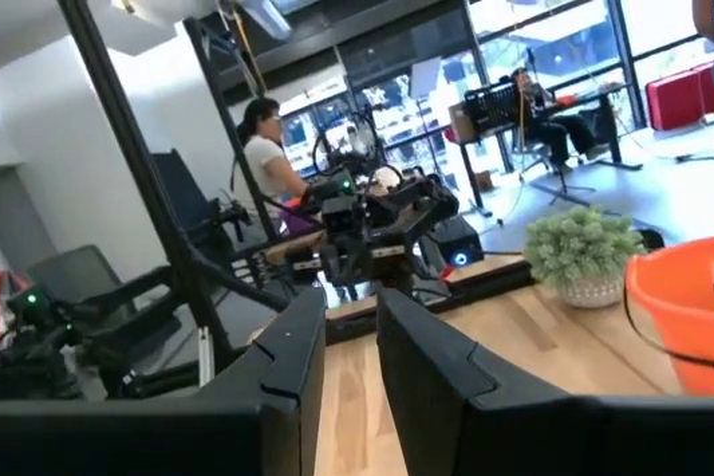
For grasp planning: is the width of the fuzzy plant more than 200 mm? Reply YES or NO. NO
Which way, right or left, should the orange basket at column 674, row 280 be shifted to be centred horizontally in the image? left
